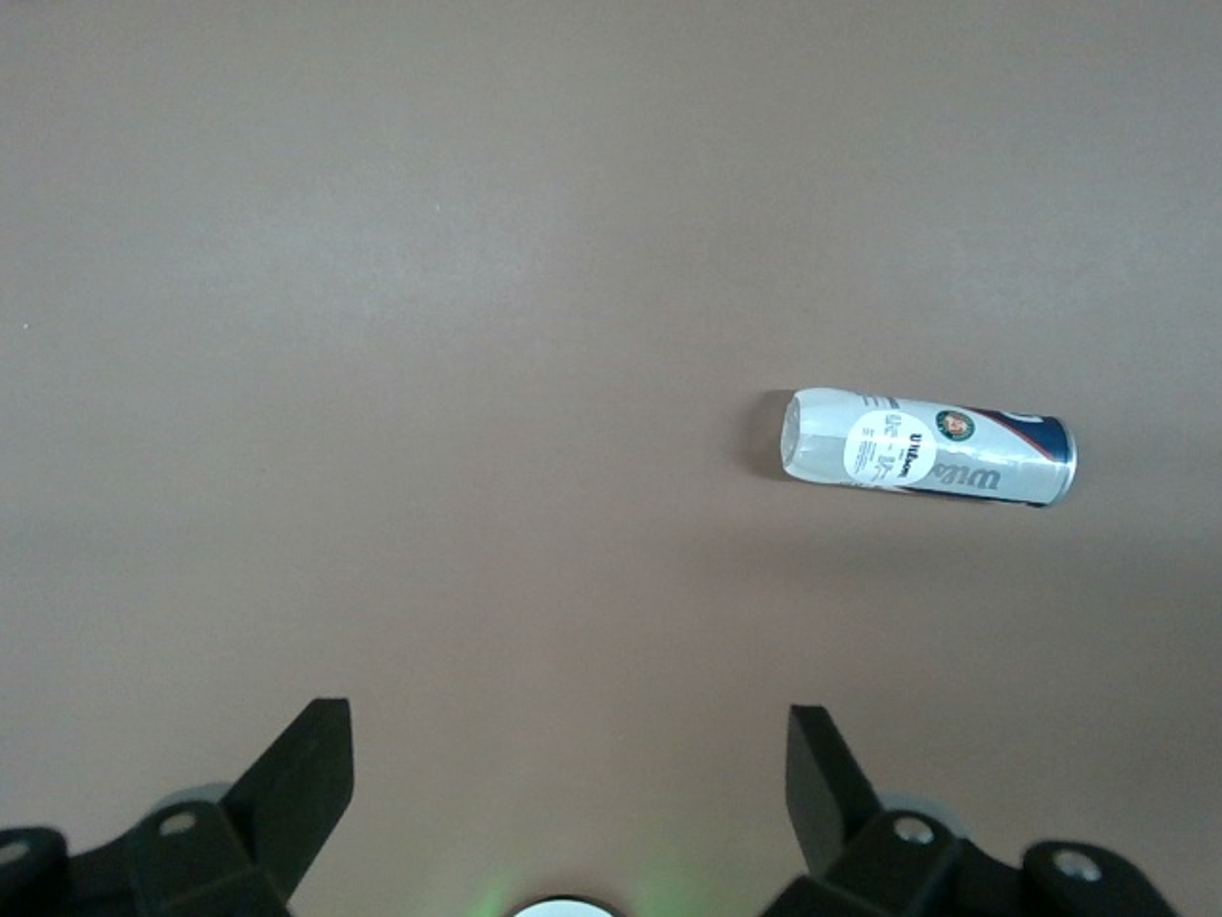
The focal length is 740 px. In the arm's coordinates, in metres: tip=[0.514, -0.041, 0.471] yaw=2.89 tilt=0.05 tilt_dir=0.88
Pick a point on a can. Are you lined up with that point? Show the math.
Can: pixel (842, 438)
Where the gripper would land: (617, 464)
Offset right in the picture ~ 0.173 m
Offset up in the picture ~ 0.026 m
Picture right, in the arm's axes = (cos(yaw), sin(yaw)) = (cos(2.89), sin(2.89)) = (-0.969, 0.249)
Picture up, in the arm's axes = (-sin(yaw), cos(yaw)) = (-0.249, -0.969)
Move = offset right * picture right + offset up * picture up = 0.173 * (-0.969, 0.249) + 0.026 * (-0.249, -0.969) = (-0.174, 0.018) m
New position = tip + move = (0.514, -0.041) + (-0.174, 0.018) = (0.340, -0.023) m
Length of the move = sqrt((-0.174)**2 + 0.018**2) = 0.175 m
Lined up (within 0.02 m)? 0.175 >= 0.02, so no
